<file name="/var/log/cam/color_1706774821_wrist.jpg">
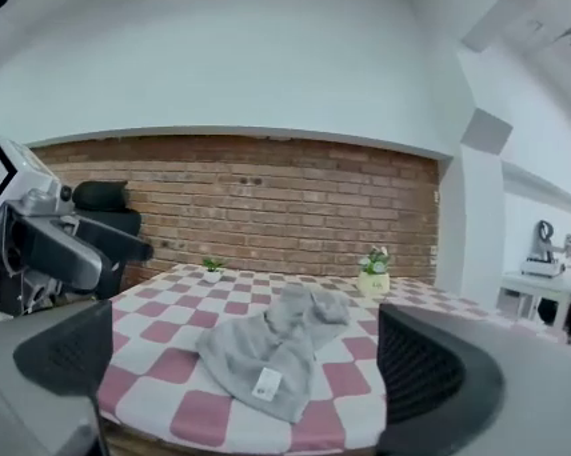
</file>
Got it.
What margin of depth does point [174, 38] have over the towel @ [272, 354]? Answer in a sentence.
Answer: The gap is 425 mm.
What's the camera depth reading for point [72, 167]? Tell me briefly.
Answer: Maybe 816 mm.
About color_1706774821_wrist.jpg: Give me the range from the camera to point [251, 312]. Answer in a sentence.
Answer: That's 520 mm.
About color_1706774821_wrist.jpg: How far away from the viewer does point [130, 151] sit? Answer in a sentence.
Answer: Point [130, 151] sits about 877 mm away.
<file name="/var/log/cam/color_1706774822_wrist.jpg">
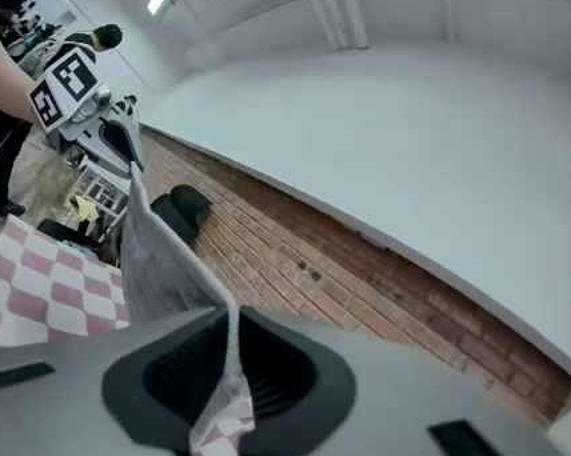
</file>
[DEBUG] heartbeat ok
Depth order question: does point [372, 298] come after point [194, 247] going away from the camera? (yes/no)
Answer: No
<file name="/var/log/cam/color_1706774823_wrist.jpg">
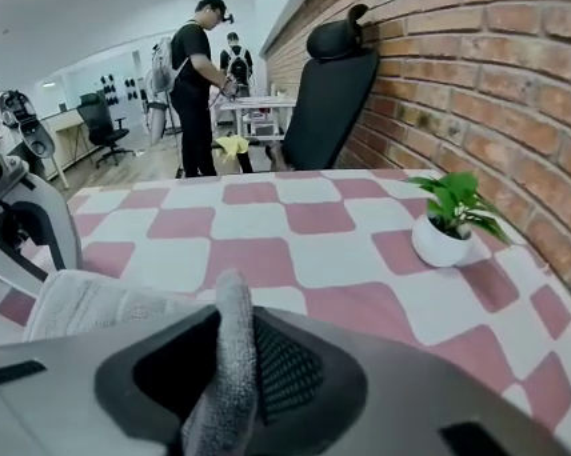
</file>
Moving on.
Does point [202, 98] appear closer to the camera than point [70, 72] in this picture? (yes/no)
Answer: Yes
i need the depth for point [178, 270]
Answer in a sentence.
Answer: I'd estimate 180 mm.
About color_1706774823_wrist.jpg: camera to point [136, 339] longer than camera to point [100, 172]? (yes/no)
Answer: No
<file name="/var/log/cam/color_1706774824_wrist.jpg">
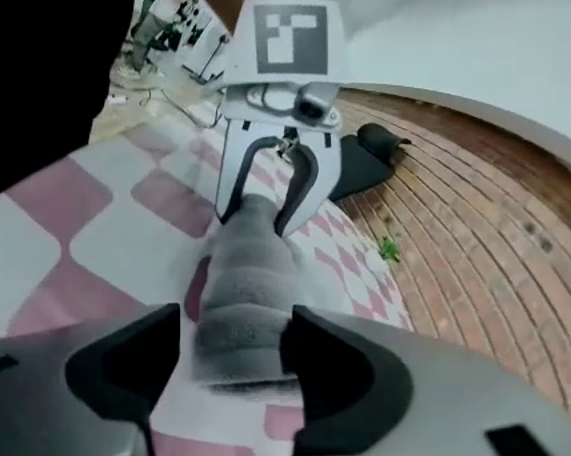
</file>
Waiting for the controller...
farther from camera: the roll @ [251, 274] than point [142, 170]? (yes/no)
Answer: No
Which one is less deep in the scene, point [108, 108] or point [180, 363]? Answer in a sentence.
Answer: Point [180, 363] sits closer.
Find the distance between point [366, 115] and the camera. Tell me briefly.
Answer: Estimated at 1469 mm.
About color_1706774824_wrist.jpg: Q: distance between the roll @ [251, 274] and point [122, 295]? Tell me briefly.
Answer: approx 84 mm
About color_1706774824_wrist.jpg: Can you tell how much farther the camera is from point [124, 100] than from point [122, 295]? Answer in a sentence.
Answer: It's 1178 mm farther away.
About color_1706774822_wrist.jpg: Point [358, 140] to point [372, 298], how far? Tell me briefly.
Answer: Best guess: 634 mm.
